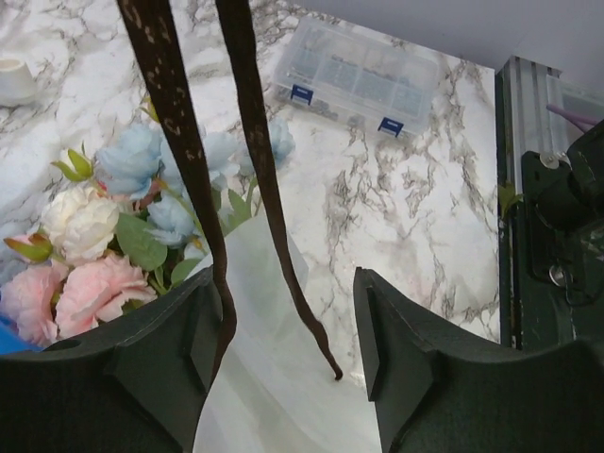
**Question:** Distance the end effector must still advance to draw even with the pink flower at [97, 288]? Roughly is fine.
**Answer:** 63mm

**Question:** Do you know how far the fingertips are from the pale blue fabric rose at [128, 164]? Roughly is fine.
**Answer:** 191mm

**Question:** How far is the fingertip position from the pale blue flower at [175, 224]? Roughly is fine.
**Answer:** 180mm

**Question:** How much reach is still needed along the approach axis to get level with the bouquet? Roughly is fine.
**Answer:** 110mm

**Question:** Is the pink flower at [97, 288] on the left or right of the gripper as seen in the photo?
**Answer:** left

